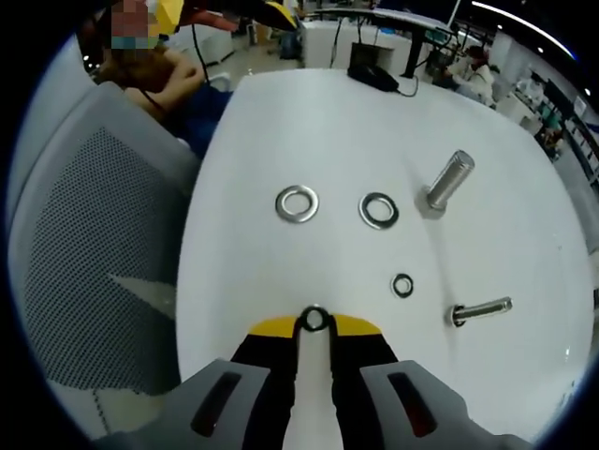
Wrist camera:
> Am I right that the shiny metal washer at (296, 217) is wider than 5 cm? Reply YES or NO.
NO
